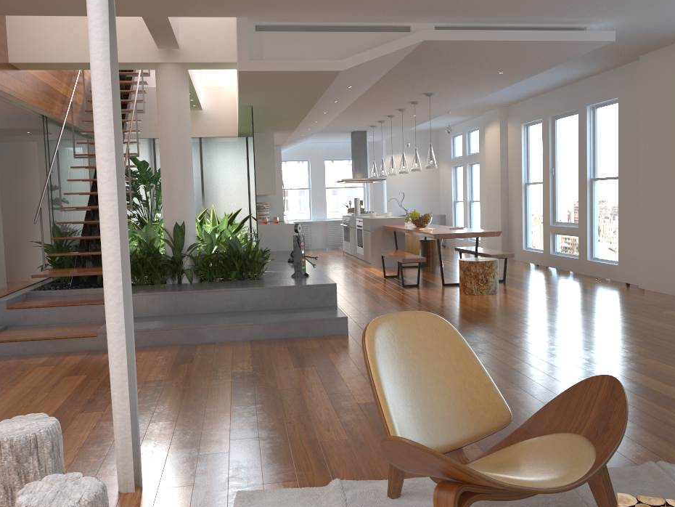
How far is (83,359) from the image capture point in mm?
4962

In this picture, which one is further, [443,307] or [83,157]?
[83,157]

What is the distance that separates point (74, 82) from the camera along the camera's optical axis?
8652mm

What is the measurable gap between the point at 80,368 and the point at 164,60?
126 inches

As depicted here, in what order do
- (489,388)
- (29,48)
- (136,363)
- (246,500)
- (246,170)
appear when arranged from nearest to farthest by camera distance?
(489,388)
(246,500)
(136,363)
(29,48)
(246,170)

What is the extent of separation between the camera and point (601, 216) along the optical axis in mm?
8765

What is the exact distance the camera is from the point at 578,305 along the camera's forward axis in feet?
21.8

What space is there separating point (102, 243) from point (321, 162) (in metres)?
13.1

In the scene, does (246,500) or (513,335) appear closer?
(246,500)

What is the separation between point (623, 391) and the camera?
212 cm

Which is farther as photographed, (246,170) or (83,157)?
(246,170)

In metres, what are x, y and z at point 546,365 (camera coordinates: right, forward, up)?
(1.41, 4.37, -0.76)

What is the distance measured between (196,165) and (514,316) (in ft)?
21.1

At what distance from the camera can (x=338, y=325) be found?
5586 millimetres

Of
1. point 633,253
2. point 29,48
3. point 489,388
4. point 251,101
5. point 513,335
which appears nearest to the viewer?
point 489,388

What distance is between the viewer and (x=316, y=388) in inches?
158

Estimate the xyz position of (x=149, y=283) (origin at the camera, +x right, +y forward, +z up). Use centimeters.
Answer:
(-200, 682, -32)

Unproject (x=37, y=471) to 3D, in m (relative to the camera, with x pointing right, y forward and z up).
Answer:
(-1.01, 2.17, -0.74)

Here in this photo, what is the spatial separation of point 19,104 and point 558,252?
7.65 meters

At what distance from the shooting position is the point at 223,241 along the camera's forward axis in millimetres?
7534

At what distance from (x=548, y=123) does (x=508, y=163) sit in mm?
1582

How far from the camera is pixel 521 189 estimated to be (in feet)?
36.1

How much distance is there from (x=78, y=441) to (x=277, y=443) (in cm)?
102
